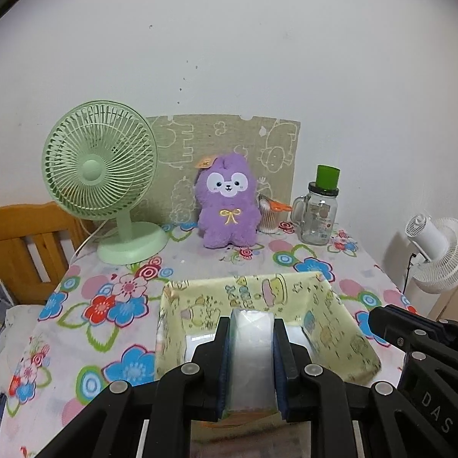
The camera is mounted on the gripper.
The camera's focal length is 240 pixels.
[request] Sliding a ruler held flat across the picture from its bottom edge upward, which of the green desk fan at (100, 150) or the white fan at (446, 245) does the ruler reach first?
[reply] the white fan
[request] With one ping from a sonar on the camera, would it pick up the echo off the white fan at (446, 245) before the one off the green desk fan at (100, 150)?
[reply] no
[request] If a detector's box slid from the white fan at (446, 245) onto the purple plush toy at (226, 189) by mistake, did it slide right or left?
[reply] left
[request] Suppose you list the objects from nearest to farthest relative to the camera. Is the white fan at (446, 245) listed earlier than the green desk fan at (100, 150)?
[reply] no
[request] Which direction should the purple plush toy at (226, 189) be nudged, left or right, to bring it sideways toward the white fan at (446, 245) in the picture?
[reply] right
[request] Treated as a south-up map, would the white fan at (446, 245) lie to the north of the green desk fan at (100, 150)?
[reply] yes
